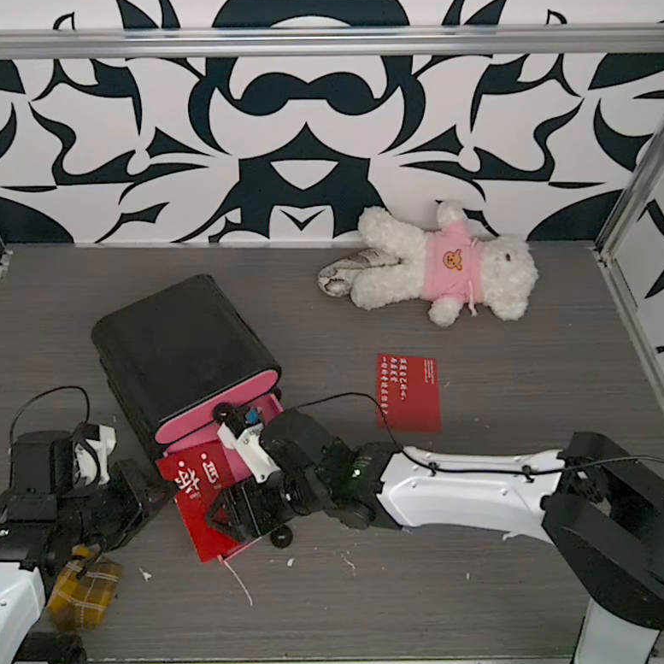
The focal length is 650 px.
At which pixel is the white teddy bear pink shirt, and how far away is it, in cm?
(458, 266), 109.3 cm
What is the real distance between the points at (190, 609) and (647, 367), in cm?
84.3
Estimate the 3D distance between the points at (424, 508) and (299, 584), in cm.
32.6
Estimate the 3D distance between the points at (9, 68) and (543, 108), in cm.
84.1
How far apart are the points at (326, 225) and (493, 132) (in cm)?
33.7
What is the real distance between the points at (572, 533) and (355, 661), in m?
0.430
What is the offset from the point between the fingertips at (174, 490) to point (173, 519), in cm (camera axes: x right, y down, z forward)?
0.0, 3.1, -1.5
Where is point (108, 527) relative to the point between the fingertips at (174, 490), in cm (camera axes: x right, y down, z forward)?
-5.7, 1.1, -10.7
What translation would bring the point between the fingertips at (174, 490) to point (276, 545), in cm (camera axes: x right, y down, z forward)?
13.0, 7.6, 1.7
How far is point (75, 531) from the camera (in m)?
0.687
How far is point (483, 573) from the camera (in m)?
0.858
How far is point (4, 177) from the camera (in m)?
1.137
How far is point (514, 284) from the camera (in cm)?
107.8
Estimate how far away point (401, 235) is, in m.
1.117
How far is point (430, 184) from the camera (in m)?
1.165
